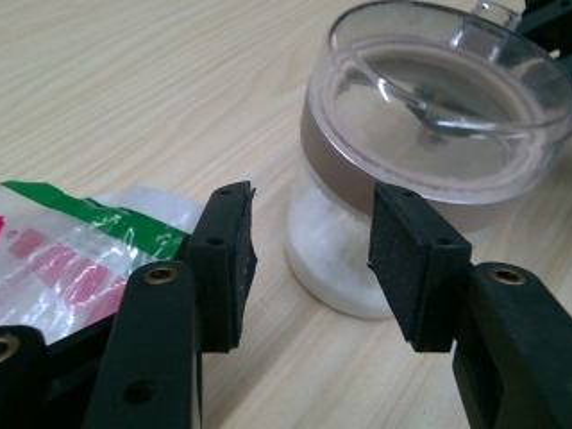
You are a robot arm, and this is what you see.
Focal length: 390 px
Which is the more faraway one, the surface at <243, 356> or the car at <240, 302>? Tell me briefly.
The camera can't see the car from here.
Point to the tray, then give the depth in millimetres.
The camera can't see the tray from here.
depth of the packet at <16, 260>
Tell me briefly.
From the lens, the packet at <16, 260> is about 129 mm away.
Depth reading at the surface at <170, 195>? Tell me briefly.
The estimated depth of the surface at <170, 195> from the camera is 140 mm.
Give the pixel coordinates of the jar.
<437, 134>
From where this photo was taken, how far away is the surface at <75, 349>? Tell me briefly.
The surface at <75, 349> has a depth from the camera of 69 mm.
